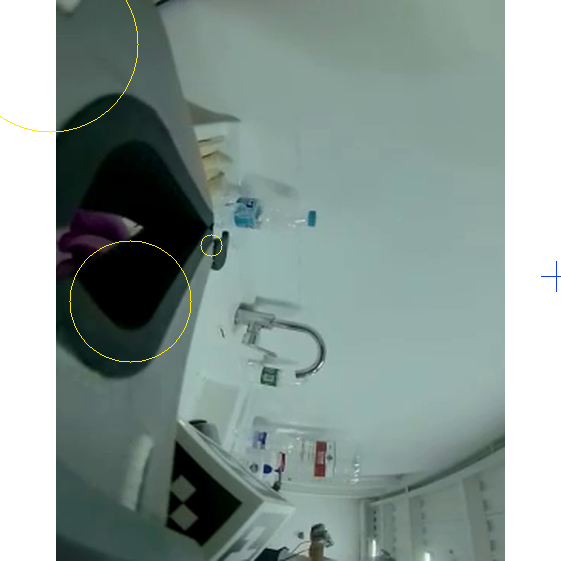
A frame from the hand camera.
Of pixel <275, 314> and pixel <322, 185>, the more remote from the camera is pixel <275, 314>.
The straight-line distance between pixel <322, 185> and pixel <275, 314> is 432 millimeters.
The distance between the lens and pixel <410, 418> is 1130 millimeters.
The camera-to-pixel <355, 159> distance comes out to 403 millimeters.
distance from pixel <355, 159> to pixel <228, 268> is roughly 398 millimeters
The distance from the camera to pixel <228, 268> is 596 millimeters.
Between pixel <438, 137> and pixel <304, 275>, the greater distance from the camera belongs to pixel <304, 275>.
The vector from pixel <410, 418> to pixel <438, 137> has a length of 1399 millimeters.
